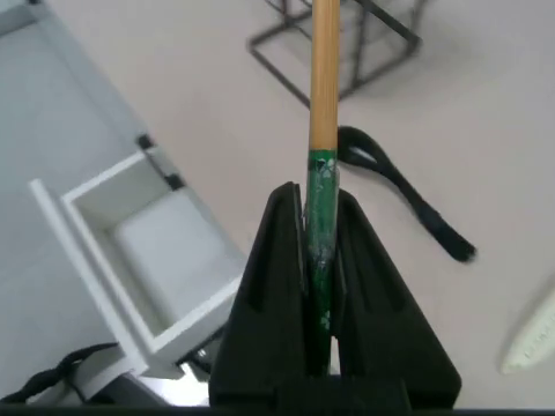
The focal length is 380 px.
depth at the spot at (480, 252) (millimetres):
346
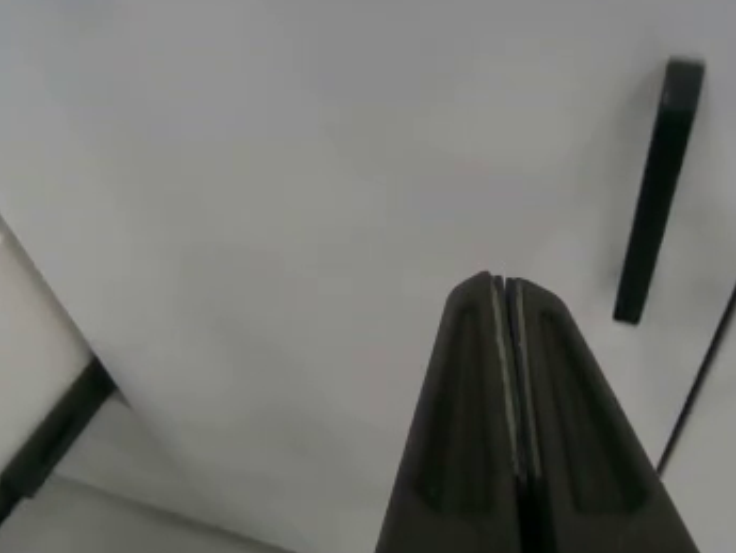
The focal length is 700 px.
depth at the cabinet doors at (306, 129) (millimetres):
301
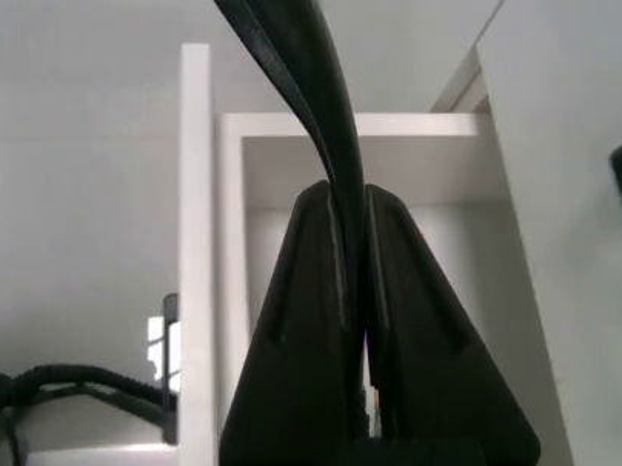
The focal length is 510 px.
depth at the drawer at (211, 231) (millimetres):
280
